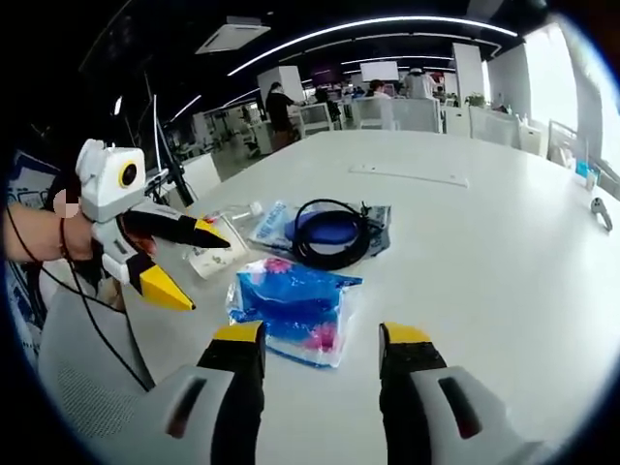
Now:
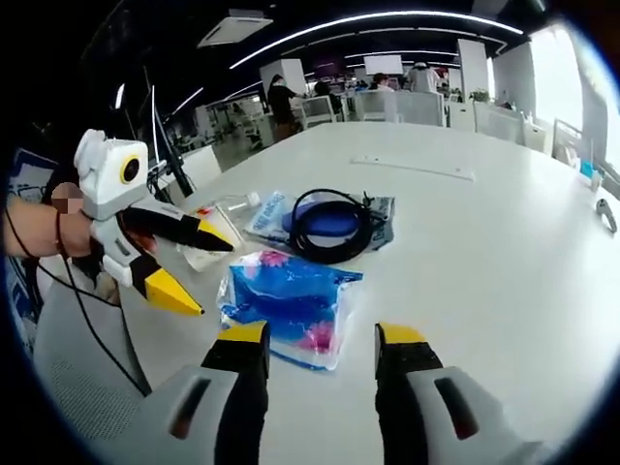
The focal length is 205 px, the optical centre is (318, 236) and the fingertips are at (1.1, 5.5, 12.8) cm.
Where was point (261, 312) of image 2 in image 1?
[266, 316]
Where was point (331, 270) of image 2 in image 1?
[333, 276]
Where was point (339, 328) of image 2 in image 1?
[341, 329]
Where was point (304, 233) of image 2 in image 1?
[306, 242]
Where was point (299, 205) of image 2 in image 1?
[301, 215]
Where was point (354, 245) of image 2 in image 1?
[353, 252]
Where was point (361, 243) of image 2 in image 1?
[360, 250]
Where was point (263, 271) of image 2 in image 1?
[268, 278]
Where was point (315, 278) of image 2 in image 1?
[318, 283]
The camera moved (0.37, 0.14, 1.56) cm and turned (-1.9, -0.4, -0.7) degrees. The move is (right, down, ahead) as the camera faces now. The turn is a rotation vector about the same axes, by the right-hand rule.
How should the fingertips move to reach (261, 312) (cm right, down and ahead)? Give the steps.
Same point in image 1: (266, 316)
Lens distortion: small
Without the rotation = (266, 316) rotated by (1.9, 0.4, 0.7) degrees = (267, 308)
Disparity in x = 267 - 261 = 6 px, too small to triangulate
Depth by eye ≈ 19.2 cm
Right of the camera ≈ -5.9 cm
Down from the camera ≈ 7.7 cm
From the fingertips = (right, down, depth) - fingertips = (-5.9, 7.7, 19.2) - (1.1, 5.5, 12.8) = (-7.0, 2.2, 6.4) cm
Would the fingertips close on that exact spot? no
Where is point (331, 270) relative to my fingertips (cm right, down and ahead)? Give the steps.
Same point in image 1: (333, 276)
Lens distortion: small
Without the rotation = (333, 276) rotated by (1.9, 0.4, 0.7) degrees = (334, 269)
Disparity in x = 334 - 331 = 3 px, too small to triangulate
Depth by eye ≈ 22.2 cm
Right of the camera = (x - centre x) · depth / focal length = (331 - 318) · 22.2 / 205 = 1.4 cm
Down from the camera = (y - centre y) · depth / focal length = (270 - 236) · 22.2 / 205 = 3.7 cm
From the fingertips = (right, down, depth) - fingertips = (1.4, 3.7, 22.2) - (1.1, 5.5, 12.8) = (0.3, -1.8, 9.4) cm
Would the fingertips close on that exact spot? no
